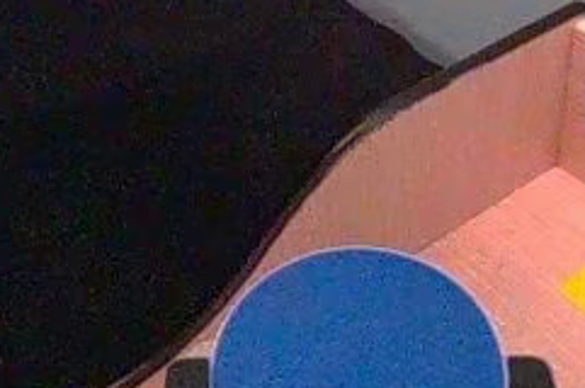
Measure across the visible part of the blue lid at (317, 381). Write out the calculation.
Real size ~ 4.6 cm
Edges: (209, 381), (506, 381)
Size in pixels = 506 - 209 = 297 px
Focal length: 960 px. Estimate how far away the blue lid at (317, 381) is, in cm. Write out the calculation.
Distance = focal length * real size / size in pixels = 960 * 4.6 / 297 = 14.9 cm
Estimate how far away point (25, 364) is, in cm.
35.1
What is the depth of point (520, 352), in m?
0.243
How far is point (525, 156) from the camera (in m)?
0.282
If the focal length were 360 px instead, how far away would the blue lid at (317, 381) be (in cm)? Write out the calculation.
Distance = focal length * real size / size in pixels = 360 * 4.6 / 297 = 5.6 cm
